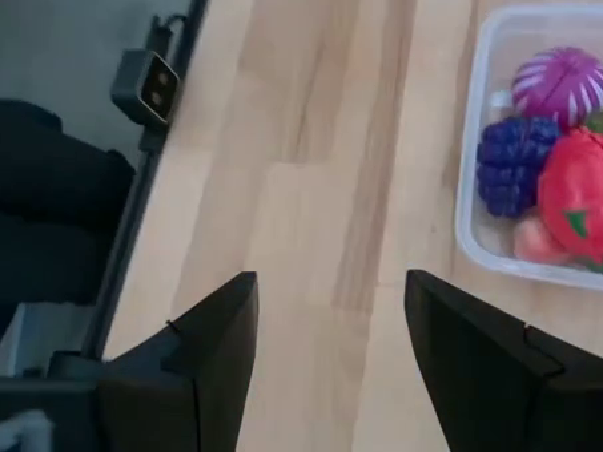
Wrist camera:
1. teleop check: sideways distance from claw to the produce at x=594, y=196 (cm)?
Something like 14.2 centimeters to the right.
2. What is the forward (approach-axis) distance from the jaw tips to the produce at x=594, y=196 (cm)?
10.7 centimeters or so.
